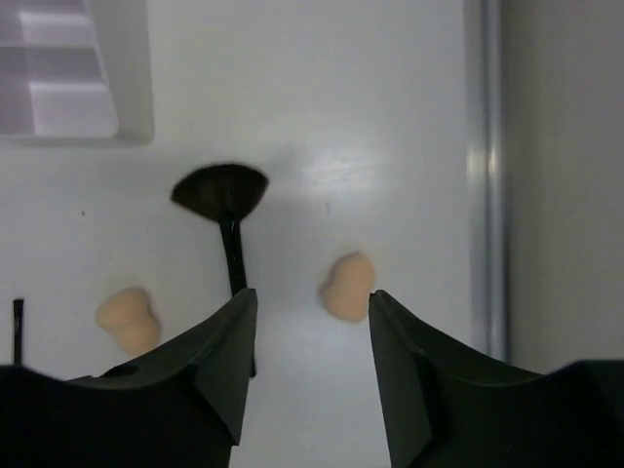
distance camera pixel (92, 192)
304 mm.
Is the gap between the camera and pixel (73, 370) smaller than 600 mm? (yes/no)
Yes.
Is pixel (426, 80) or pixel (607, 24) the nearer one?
Pixel (607, 24).
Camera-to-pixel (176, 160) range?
304 mm.
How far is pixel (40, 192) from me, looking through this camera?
301 mm.
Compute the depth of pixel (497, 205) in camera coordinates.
342 mm.
